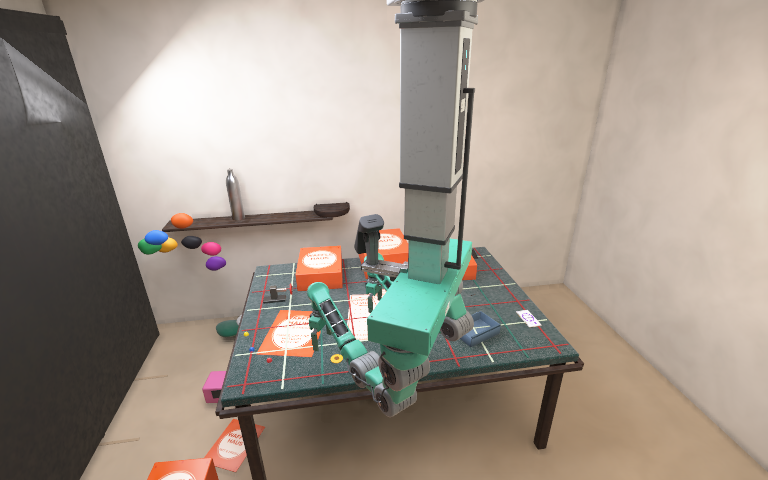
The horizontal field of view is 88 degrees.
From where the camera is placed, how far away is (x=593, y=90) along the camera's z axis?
3.30 meters

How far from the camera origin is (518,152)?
3427mm

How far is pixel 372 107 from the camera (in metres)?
3.08

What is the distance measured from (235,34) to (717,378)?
12.691 ft

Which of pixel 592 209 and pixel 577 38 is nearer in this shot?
pixel 577 38

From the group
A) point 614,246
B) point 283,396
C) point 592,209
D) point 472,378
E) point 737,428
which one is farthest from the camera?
point 592,209

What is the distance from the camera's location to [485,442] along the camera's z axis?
2.45 metres

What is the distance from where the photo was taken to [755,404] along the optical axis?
2295mm

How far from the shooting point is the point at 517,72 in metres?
3.14

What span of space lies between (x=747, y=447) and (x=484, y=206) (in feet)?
7.63

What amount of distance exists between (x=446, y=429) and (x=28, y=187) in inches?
106.87

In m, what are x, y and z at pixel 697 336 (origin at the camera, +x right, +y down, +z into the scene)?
(2.064, 0.635, 2.629)

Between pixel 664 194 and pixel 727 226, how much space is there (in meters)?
0.49

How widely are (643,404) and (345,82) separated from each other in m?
3.08

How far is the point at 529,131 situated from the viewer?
3363 millimetres

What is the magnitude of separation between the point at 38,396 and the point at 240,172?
183.5 cm

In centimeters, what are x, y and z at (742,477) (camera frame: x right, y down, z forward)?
(200.4, 132.8, 223.1)

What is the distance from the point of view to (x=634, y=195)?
10.064ft

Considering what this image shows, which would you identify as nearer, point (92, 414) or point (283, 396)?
point (283, 396)

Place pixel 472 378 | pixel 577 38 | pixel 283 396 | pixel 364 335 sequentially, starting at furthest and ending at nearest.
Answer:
pixel 577 38 > pixel 364 335 > pixel 472 378 > pixel 283 396

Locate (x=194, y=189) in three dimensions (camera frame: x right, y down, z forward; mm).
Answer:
(-1485, -396, 3129)

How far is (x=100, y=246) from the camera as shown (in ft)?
8.71

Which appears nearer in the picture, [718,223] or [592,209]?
[718,223]
